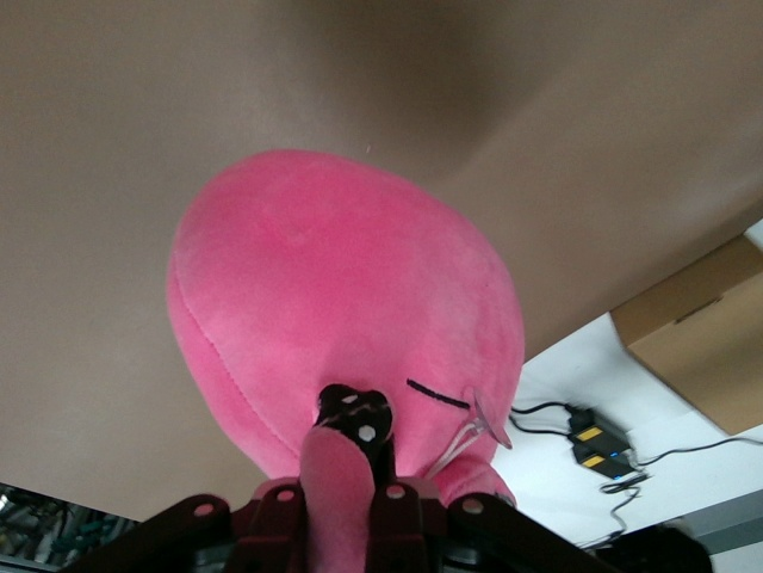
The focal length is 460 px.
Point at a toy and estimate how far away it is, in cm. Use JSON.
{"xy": [322, 275], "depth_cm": 19.5}
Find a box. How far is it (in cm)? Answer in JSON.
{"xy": [693, 328], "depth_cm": 50.3}
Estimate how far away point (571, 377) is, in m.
0.658
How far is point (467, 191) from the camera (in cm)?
45.8
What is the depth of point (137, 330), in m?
0.581
